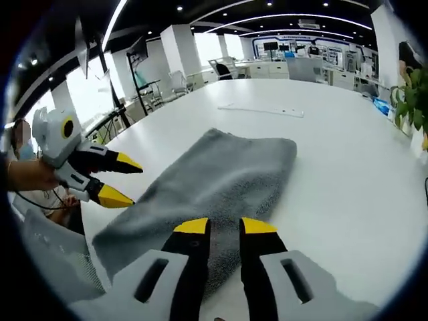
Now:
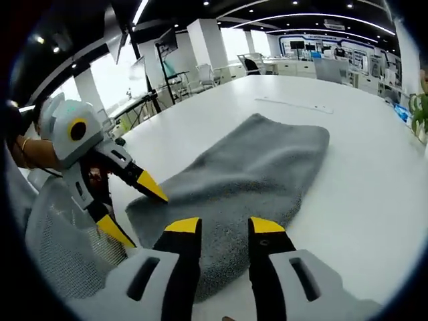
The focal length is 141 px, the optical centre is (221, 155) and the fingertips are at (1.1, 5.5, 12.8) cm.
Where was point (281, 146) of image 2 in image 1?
[238, 167]
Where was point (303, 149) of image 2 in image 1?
[263, 168]
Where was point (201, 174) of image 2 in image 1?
[151, 206]
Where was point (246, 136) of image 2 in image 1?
[201, 157]
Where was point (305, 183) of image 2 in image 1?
[266, 208]
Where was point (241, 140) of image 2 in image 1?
[194, 162]
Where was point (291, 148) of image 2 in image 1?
[250, 168]
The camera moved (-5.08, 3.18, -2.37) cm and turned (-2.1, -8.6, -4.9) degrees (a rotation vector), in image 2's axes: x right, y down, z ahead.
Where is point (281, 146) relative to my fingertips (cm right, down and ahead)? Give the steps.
Match in image 1: (238, 167)
Lens distortion: too large to triangulate
Depth ~ 24.1 cm
Right of the camera ~ 10.9 cm
Down from the camera ~ -1.6 cm
From the fingertips = (right, down, depth) - fingertips = (10.9, -1.6, 24.1) - (1.1, 5.5, 12.8) = (9.8, -7.1, 11.3) cm
If I closed now, would that point be between the fingertips? no
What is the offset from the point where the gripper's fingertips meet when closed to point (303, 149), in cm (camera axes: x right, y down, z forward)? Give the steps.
Match in image 1: (263, 168)
Lens distortion: too large to triangulate
Depth ~ 21.1 cm
Right of the camera ~ 13.9 cm
Down from the camera ~ -1.1 cm
From the fingertips = (right, down, depth) - fingertips = (13.9, -1.1, 21.1) - (1.1, 5.5, 12.8) = (12.8, -6.6, 8.3) cm
If I closed now, would that point be between the fingertips? no
